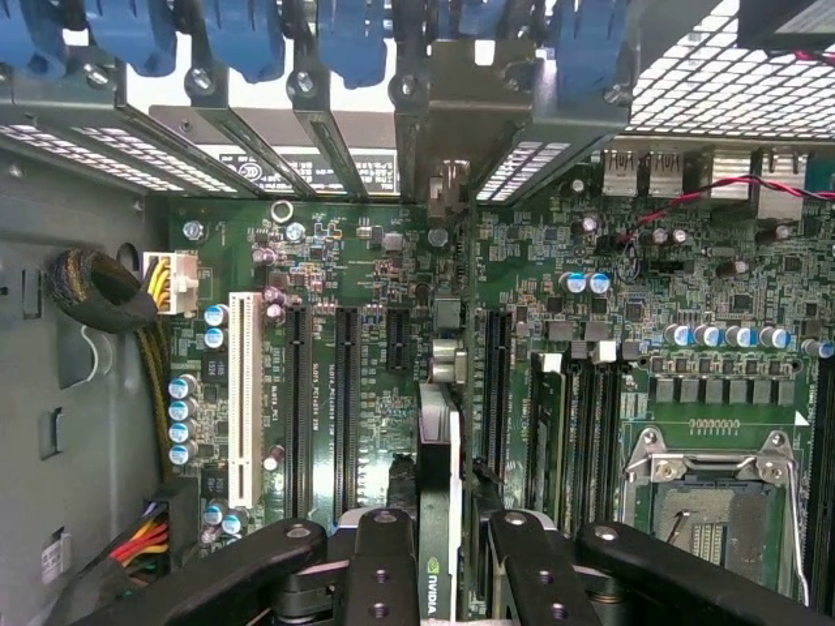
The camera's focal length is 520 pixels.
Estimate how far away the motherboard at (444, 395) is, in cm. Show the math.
True span ≈ 27.1 cm
Endpoints: (174, 410), (819, 375)
Span in the image = sqrt((819 - 174)^2 + (410 - 375)^2) = 646 px
Depth = focal length * true span / span in the image = 520 * 27.1 / 646 = 21.8 cm
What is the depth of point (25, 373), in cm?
14.4
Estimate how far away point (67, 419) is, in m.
0.16
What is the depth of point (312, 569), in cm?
9.3
